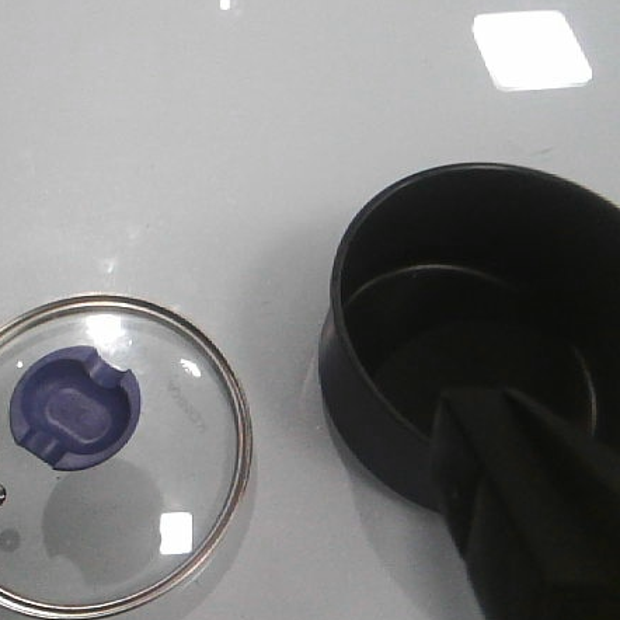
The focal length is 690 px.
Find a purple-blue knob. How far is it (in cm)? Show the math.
Position in the image: (73, 403)
Edges: (24, 373), (124, 442)
Span in the image = sqrt((124 - 24)^2 + (442 - 373)^2) = 121 px
True span ≈ 6.0 cm
Distance = focal length * true span / span in the image = 690 * 6.0 / 121 = 34.2 cm
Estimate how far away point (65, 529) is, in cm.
34.5
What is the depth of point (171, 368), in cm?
39.3
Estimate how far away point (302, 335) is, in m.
0.405
